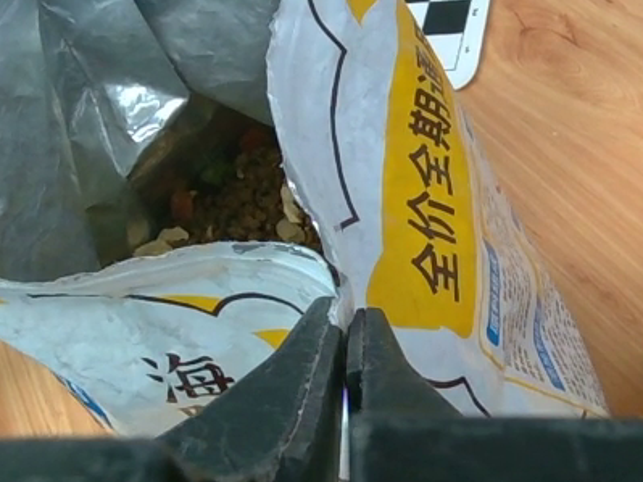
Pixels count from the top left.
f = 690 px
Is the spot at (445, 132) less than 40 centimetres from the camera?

Yep

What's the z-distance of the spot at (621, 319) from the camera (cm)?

39.7 centimetres

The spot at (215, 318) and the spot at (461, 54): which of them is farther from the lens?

The spot at (461, 54)

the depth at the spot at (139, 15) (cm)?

26.1 centimetres

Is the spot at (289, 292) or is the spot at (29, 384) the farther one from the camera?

The spot at (29, 384)

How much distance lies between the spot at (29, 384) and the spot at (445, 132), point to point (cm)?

46.9 centimetres

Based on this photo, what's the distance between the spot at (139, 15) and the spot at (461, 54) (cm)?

33.2 centimetres

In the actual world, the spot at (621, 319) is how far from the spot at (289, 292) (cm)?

30.2 centimetres

